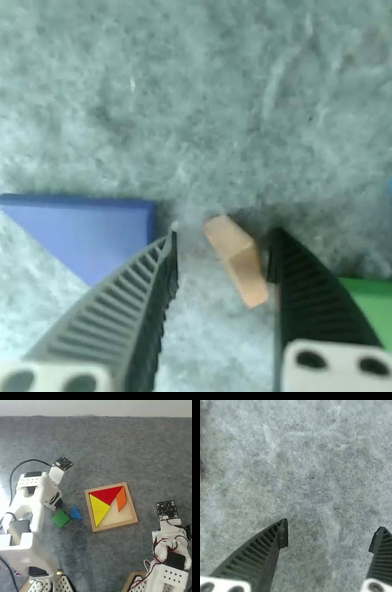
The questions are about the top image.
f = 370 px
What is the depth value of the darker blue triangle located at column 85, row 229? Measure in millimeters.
123
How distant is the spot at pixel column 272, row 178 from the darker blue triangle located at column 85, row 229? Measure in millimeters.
63
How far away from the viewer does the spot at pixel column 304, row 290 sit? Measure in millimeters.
94
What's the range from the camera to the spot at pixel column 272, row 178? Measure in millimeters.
114
